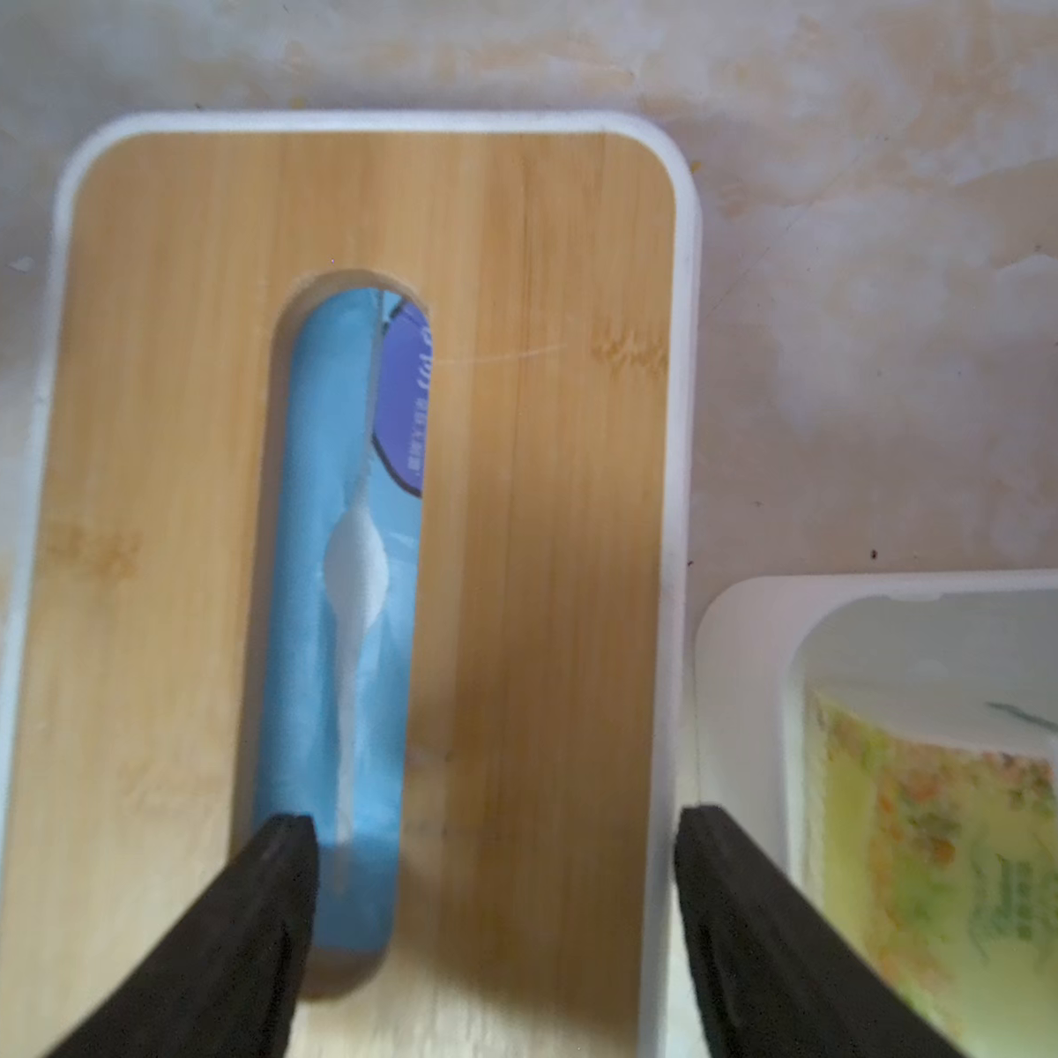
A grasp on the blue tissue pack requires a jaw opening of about 2.9 centimetres.
